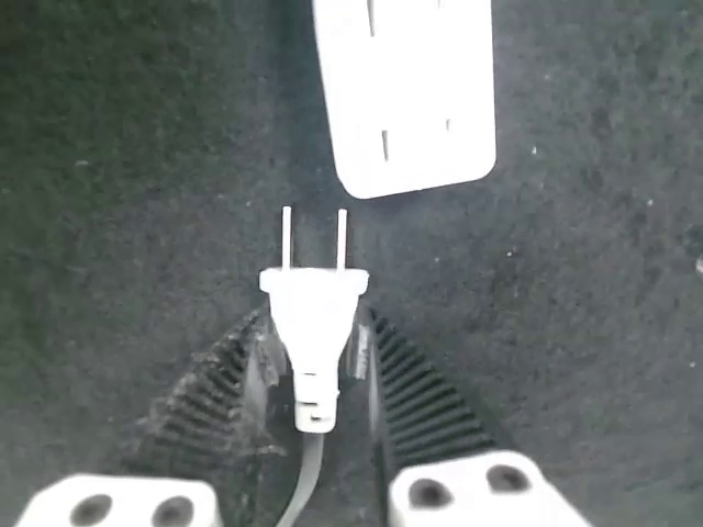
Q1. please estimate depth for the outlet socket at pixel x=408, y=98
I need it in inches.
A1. 3.6 inches or so.

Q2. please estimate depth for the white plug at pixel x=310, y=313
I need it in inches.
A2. 4.6 inches or so.

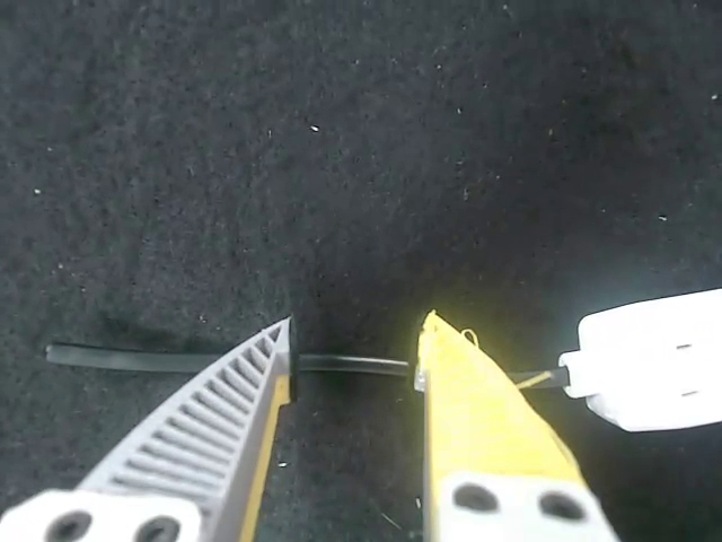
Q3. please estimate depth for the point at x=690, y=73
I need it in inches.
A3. 5.7 inches or so.

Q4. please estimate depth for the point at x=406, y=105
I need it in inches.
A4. 5.5 inches or so.

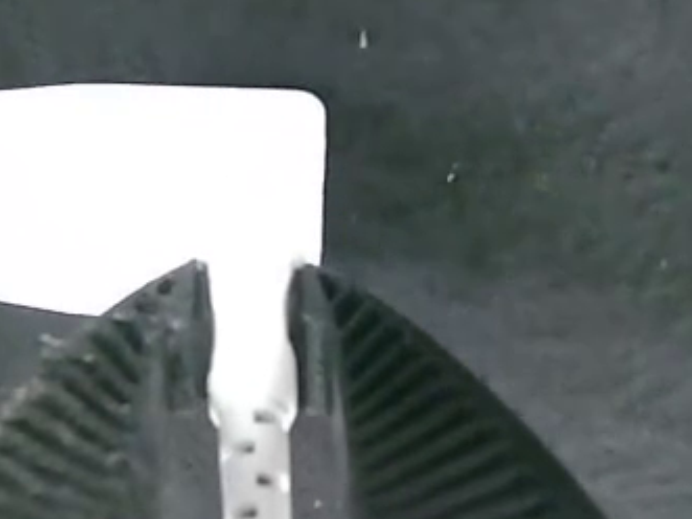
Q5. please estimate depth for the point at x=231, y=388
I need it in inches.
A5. 5.0 inches or so.

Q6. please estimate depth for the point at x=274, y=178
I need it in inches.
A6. 5.1 inches or so.

